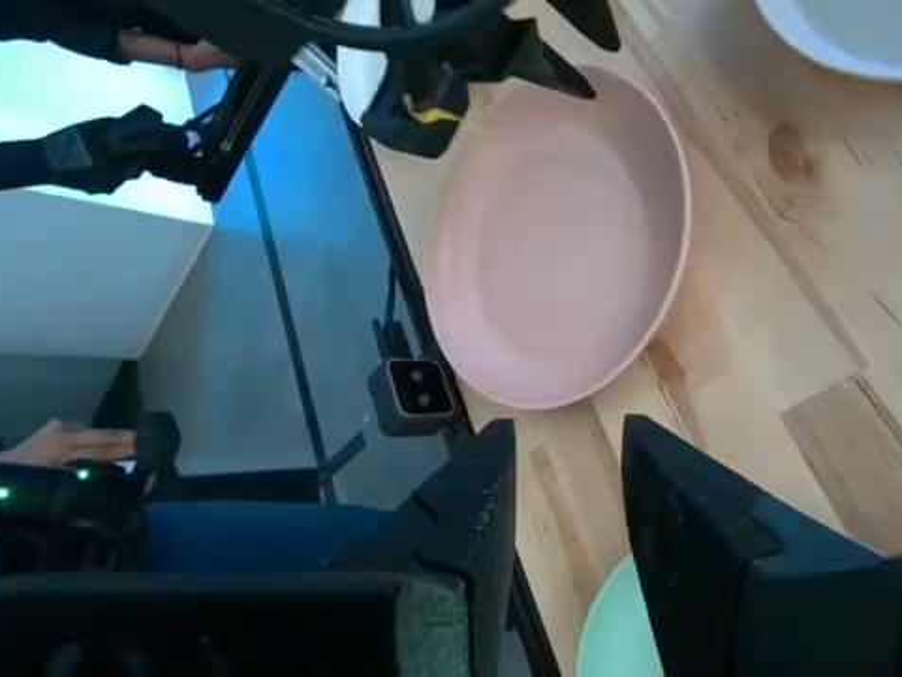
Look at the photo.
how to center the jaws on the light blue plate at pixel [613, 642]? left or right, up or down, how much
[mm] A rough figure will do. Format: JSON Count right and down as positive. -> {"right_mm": 42, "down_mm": 195}
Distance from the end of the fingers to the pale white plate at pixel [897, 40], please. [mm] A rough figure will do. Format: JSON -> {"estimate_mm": 256}
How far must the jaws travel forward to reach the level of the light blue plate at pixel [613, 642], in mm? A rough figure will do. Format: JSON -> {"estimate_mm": 137}
